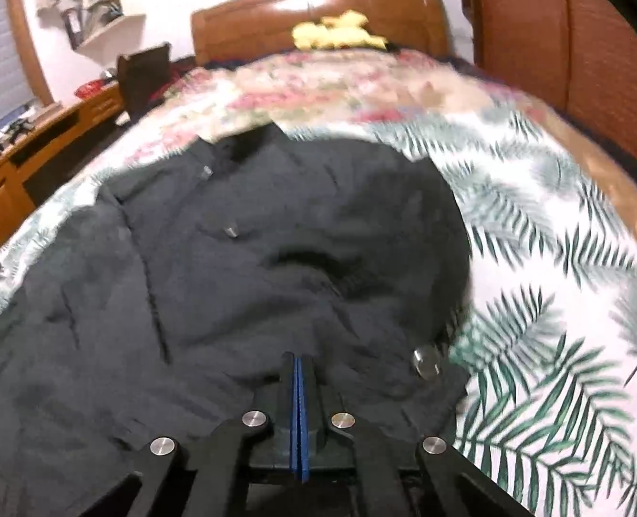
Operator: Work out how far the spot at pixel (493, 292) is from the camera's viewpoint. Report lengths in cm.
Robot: 19.3 centimetres
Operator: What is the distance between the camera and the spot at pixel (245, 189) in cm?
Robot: 33.1 centimetres
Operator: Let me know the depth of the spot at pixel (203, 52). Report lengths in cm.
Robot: 139.6 centimetres
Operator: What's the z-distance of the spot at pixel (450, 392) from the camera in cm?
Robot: 13.0 centimetres
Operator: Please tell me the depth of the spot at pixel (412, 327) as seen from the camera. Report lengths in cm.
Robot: 15.3 centimetres
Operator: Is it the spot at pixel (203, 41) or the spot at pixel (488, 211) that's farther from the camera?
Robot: The spot at pixel (203, 41)
